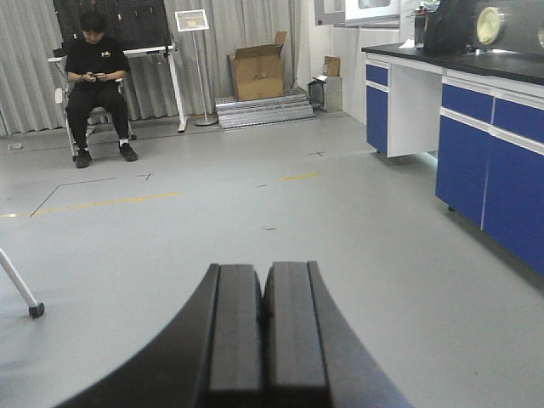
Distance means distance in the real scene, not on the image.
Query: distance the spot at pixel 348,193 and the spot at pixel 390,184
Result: Roughly 0.27 m.
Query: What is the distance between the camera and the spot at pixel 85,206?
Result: Looks like 2.67 m.
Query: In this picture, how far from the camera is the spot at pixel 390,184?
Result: It's roughly 2.54 m from the lens.
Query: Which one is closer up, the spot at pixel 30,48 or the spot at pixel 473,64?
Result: The spot at pixel 473,64 sits closer.
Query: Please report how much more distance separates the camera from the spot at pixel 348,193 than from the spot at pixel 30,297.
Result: 0.88 m behind.
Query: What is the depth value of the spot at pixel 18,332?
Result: About 1.58 m.
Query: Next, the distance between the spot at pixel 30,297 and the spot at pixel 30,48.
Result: It comes to 3.86 m.
